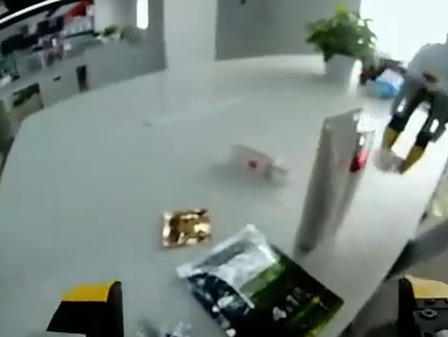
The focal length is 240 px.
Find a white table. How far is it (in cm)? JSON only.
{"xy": [113, 159], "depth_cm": 44.0}
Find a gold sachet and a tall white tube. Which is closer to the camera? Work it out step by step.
Gold sachet: pixel (187, 227), depth ≈ 31.8 cm
Tall white tube: pixel (329, 182), depth ≈ 20.2 cm
Compare the depths: 20.2 < 31.8
Closer to the camera: tall white tube
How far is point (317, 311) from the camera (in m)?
0.23
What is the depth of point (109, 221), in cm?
31.6
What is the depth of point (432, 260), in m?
0.24
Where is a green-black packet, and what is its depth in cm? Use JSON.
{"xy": [263, 292], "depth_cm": 24.5}
